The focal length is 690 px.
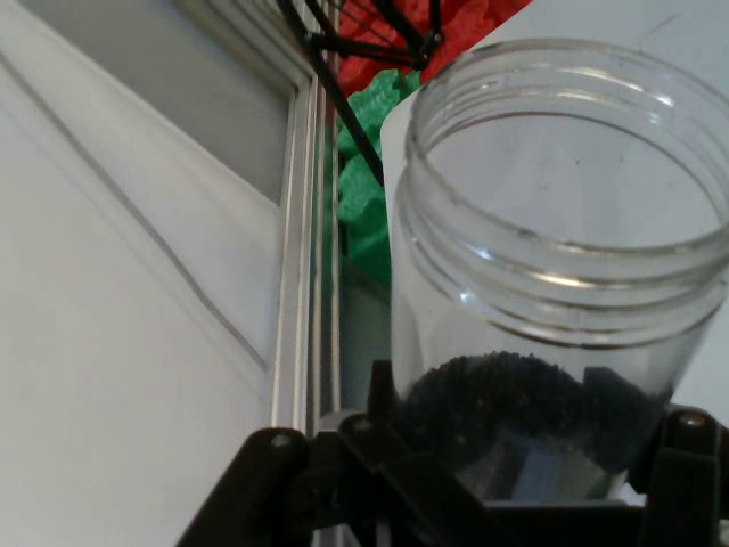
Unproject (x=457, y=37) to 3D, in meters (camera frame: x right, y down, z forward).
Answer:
(0.122, -0.314, 0.916)

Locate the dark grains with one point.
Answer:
[513, 399]

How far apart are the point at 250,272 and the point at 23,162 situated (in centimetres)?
27.4

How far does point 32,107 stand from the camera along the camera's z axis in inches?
27.30

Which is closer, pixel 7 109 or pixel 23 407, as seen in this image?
pixel 23 407

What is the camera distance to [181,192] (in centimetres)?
81.3

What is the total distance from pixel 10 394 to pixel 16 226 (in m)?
0.161

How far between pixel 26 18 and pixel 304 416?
521 mm

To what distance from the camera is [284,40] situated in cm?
108.7

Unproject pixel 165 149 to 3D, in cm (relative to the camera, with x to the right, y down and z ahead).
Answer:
(-23.8, -14.9, 82.9)

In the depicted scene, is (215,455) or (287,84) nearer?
(215,455)

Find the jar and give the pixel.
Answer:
(558, 286)

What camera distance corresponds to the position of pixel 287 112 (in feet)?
3.619

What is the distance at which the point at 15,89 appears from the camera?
2.253 ft

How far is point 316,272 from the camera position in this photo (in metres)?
0.789

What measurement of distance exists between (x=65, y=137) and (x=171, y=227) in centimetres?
13.9

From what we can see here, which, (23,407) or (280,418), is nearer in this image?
(23,407)

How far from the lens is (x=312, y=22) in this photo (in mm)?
1176

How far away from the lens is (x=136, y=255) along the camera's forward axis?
27.76 inches
